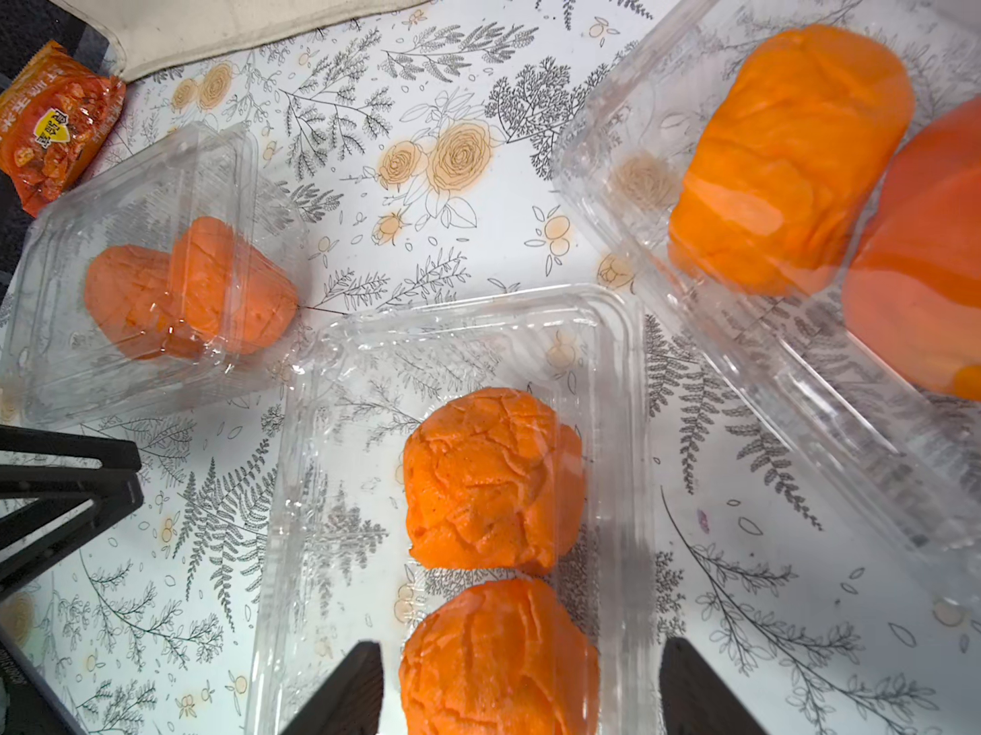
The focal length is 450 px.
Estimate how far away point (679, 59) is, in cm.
21.2
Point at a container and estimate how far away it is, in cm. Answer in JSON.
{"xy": [551, 343], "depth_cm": 20.9}
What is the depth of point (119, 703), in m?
0.27
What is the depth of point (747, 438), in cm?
17.2
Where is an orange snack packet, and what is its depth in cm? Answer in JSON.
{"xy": [44, 127], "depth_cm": 38.5}
